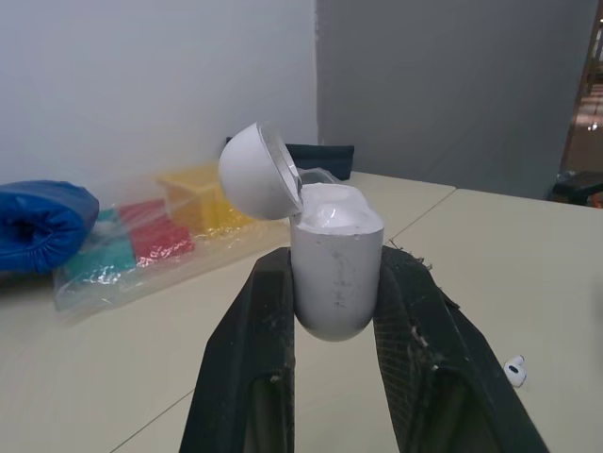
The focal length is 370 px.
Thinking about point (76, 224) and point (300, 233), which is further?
point (76, 224)

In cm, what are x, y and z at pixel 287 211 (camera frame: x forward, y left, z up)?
(7.8, 0.3, 0.4)

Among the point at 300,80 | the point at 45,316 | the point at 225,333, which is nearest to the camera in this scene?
the point at 225,333

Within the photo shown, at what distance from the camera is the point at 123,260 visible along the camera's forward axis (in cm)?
41.2

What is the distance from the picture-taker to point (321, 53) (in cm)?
93.4

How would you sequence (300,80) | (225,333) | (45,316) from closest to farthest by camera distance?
(225,333)
(45,316)
(300,80)

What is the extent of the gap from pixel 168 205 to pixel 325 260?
0.487m

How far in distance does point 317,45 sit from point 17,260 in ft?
2.696

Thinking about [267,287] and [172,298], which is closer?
[267,287]

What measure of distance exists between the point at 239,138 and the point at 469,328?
2.25 inches

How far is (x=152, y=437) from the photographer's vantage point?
0.775ft

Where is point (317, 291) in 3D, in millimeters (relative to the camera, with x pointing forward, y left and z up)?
(77, -4, -13)

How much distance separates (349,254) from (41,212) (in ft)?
1.277

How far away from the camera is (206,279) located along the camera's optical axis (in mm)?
427

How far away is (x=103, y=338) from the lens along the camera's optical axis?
0.332 metres

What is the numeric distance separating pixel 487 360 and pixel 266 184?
50 mm

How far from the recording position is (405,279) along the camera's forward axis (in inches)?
2.93

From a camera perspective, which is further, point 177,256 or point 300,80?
point 300,80

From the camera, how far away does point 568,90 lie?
92.1cm

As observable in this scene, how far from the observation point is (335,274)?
0.075 m

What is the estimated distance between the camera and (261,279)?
76 mm

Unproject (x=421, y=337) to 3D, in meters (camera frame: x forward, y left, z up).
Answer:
(0.062, -0.020, -0.018)

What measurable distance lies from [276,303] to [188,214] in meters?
0.449
